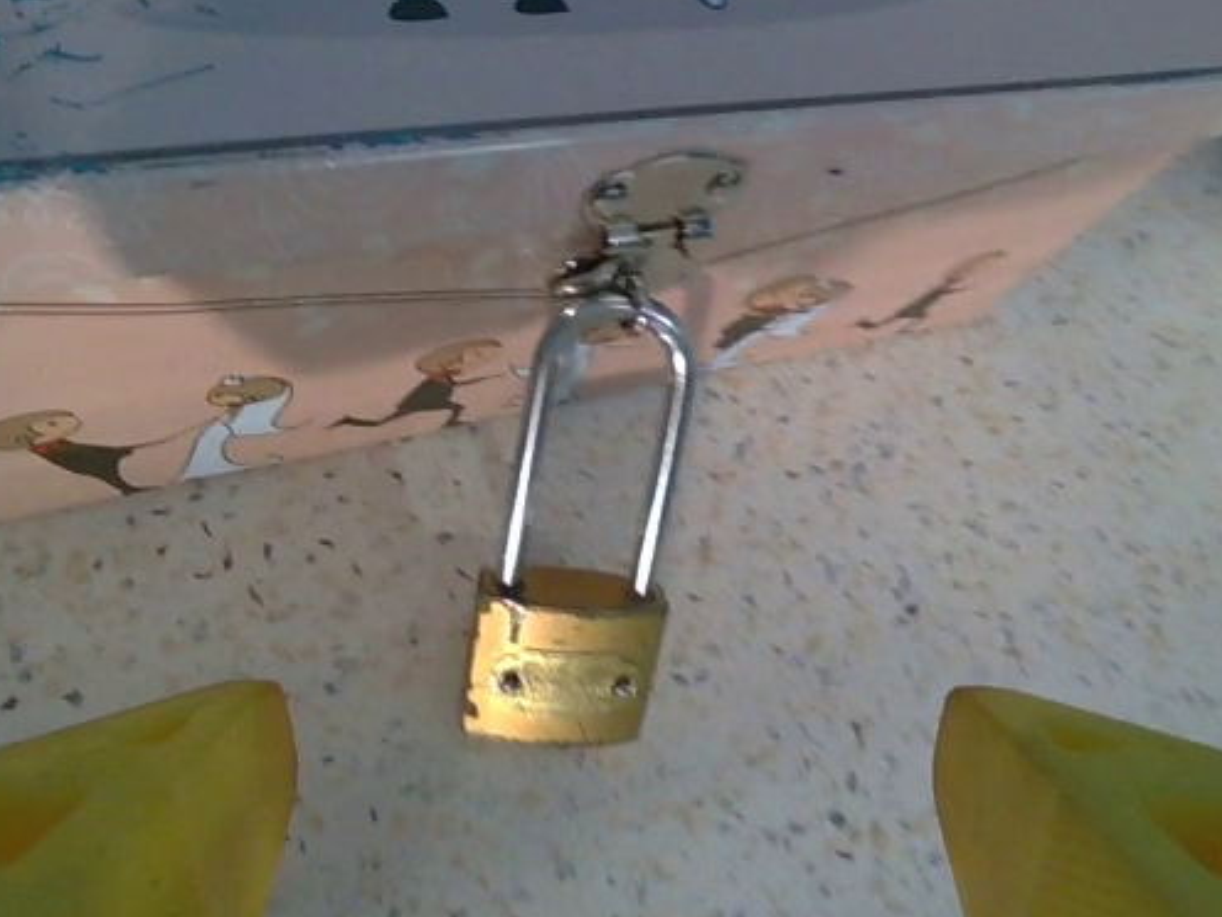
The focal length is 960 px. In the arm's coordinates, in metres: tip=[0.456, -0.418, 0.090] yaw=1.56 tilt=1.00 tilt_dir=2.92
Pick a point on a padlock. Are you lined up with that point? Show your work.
Padlock: pixel (567, 639)
Where the gripper would land if it went straight down: (475, 800)
Offset right in the image ≈ 0.009 m
Offset up in the image ≈ 0.021 m
Image right, in the arm's axes = (cos(yaw), sin(yaw)) = (cos(1.56), sin(1.56)) = (0.011, 1.000)
Image up, in the arm's axes = (-sin(yaw), cos(yaw)) = (-1.000, 0.011)
Move = offset right * image right + offset up * image up = 0.009 * (0.011, 1.000) + 0.021 * (-1.000, 0.011) = (-0.021, 0.009) m
Target = tip + move = (0.456, -0.418) + (-0.021, 0.009) = (0.435, -0.409) m
Length of the move = sqrt((-0.021)^2 + 0.009^2) = 0.023 m
Lined up (within 0.02 m)? 0.023 >= 0.02, so no
